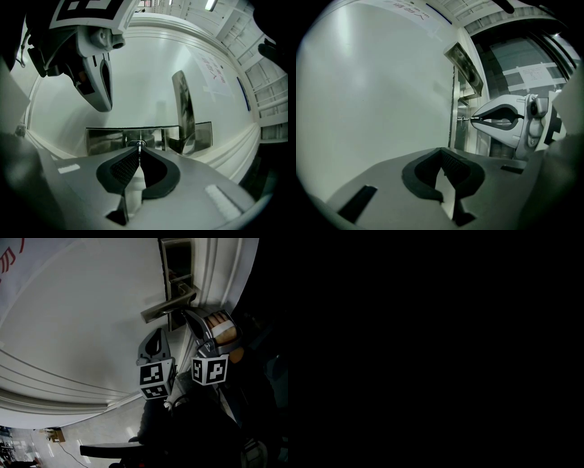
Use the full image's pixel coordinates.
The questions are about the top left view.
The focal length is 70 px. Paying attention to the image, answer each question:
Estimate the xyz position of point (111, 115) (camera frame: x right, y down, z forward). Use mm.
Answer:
(-74, 4, 146)

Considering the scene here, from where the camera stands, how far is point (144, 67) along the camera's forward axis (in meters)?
0.18

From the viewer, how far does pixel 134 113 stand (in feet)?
0.49

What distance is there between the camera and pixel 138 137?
13.1 centimetres

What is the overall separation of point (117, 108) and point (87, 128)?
9.1 centimetres

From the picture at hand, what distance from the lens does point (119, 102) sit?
15.4 cm

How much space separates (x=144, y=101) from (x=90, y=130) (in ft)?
0.48

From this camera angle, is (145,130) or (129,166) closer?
(129,166)

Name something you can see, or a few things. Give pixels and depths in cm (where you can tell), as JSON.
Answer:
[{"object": "brushed steel lock plate", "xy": [106, 139], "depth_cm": 13.0}, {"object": "silver lever handle", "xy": [183, 108], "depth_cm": 8.6}, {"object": "thin silver metal key", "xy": [140, 145]}]

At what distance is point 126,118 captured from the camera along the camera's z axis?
14.5 centimetres

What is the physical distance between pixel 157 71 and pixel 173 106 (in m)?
0.11

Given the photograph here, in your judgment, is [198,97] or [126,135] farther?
[198,97]

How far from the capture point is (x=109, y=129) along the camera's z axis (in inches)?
5.33

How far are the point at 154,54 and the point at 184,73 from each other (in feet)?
0.40

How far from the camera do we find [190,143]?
74 millimetres

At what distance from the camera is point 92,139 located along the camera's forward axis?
0.13 metres

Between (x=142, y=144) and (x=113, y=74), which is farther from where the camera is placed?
(x=113, y=74)

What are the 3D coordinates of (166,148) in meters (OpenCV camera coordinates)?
(0.046, 0.071, 0.125)
